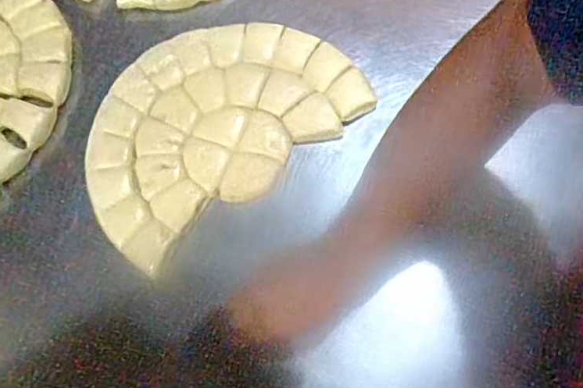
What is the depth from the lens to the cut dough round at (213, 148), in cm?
59.8
